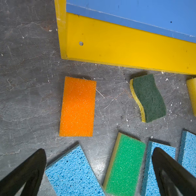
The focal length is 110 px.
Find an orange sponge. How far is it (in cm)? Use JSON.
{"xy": [77, 106], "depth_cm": 23.0}
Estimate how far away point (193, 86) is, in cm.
33.5
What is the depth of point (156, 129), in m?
0.300
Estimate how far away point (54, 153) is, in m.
0.226
